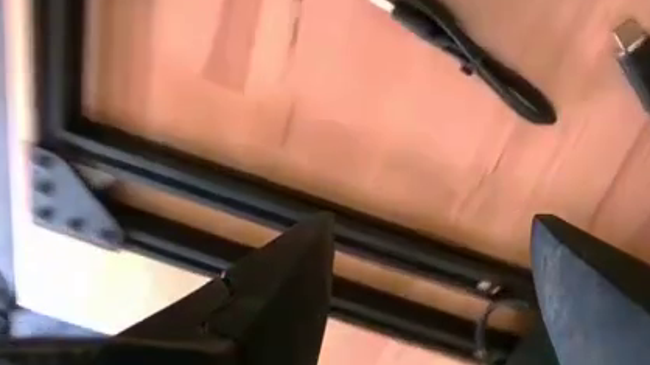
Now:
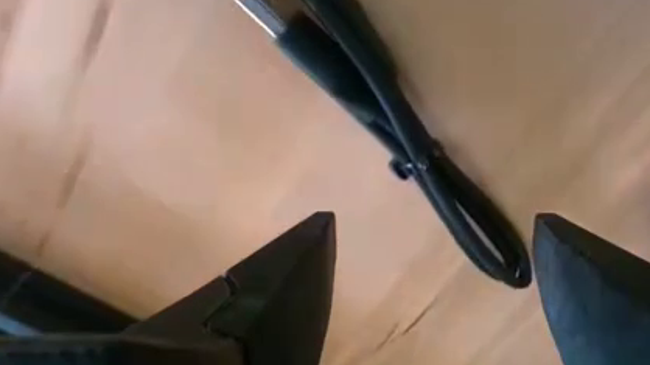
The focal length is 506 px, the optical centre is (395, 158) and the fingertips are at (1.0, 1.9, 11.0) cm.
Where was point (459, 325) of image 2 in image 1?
[524, 160]
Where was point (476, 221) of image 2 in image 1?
[517, 91]
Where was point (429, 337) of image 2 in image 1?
[508, 172]
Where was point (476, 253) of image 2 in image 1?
[522, 111]
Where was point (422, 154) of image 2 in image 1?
[476, 57]
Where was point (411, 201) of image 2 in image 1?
[477, 87]
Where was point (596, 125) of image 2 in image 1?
[568, 18]
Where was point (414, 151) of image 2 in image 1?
[472, 56]
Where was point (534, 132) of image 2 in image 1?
[535, 31]
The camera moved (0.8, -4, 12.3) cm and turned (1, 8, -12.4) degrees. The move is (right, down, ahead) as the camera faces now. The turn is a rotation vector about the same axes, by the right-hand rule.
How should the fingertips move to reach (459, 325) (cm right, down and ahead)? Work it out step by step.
Same point in image 1: (524, 160)
Lens distortion: small
With the camera's turn undone = (524, 160) rotated by (-1, -8, 12.4) degrees = (447, 188)
Disparity in y = 188 − 325 = -137 px
Pixels from centre = 188 − 158 = 30 px
Depth = (focal length × move down − pixels from centre × move ahead) ÷ disparity = (506 × (-4) − 30 × 12.3) ÷ (-137) = (-2024 − 369) ÷ (-137) = -2393 ÷ (-137) = 17.5 cm
Right of the camera = (x − centre x) × depth ÷ focal length = (459 − 395) × 17.5 ÷ 506 = 2.2 cm
Down from the camera = (y − centre y) × depth ÷ focal length = (325 − 158) × 17.5 ÷ 506 = 5.8 cm
Offset = (right, down, depth) − fingertips = (2.2, 5.8, 17.5) − (1.0, 1.9, 11.0) = (1.2, 3.9, 6.5) cm
Would closing now pinch that exact spot? no
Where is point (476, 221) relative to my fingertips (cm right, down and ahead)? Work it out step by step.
Same point in image 1: (517, 91)
Lens distortion: small
With the camera's turn undone = (517, 91) rotated by (-1, -8, 12.4) degrees = (455, 121)
Disparity in y = 121 − 221 = -100 px
Pixels from centre = 121 − 158 = -37 px
Depth = (focal length × move down − pixels from centre × move ahead) ÷ disparity = (506 × (-4) − (-37) × 12.3) ÷ (-100) = (-2024 − (-455.1)) ÷ (-100) = -1568.9 ÷ (-100) = 15.7 cm
Right of the camera = (x − centre x) × depth ÷ focal length = (476 − 395) × 15.7 ÷ 506 = 2.5 cm
Down from the camera = (y − centre y) × depth ÷ focal length = (221 − 158) × 15.7 ÷ 506 = 2.0 cm
Offset = (right, down, depth) − fingertips = (2.5, 2.0, 15.7) − (1.0, 1.9, 11.0) = (1.5, 0.1, 4.7) cm
Would closing now pinch that exact spot? no
